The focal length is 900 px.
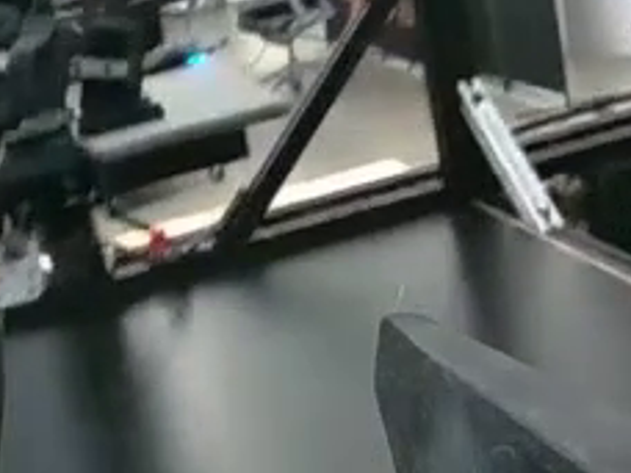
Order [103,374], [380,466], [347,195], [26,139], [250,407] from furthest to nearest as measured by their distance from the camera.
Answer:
1. [347,195]
2. [26,139]
3. [103,374]
4. [250,407]
5. [380,466]

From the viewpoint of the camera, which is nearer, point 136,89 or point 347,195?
point 136,89

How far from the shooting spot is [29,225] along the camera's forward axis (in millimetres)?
750

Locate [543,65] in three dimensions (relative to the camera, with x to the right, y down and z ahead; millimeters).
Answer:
(964, -756, 4193)

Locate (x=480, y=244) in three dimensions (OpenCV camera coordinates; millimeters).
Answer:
(123, 5, 746)

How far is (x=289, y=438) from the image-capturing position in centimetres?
52.4

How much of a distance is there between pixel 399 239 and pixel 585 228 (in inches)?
8.47

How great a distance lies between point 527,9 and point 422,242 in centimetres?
361.9

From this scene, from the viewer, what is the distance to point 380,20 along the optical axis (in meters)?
0.785

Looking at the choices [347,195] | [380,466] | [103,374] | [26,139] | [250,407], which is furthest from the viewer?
[347,195]

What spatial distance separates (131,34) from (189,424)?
0.842 feet

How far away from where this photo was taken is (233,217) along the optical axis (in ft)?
2.613

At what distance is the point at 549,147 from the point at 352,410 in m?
0.442

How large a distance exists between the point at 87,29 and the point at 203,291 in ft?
0.828

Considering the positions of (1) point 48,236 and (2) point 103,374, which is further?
(1) point 48,236

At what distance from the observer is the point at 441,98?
82.3 cm

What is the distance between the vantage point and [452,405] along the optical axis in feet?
0.306

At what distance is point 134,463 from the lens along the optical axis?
52.3 centimetres

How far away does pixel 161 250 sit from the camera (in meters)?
0.801

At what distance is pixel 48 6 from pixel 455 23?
1.236ft

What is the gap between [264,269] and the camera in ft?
2.522

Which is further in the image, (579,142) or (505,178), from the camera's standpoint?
(579,142)

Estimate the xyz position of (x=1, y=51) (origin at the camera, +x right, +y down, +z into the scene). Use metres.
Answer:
(-0.200, -0.119, 0.547)
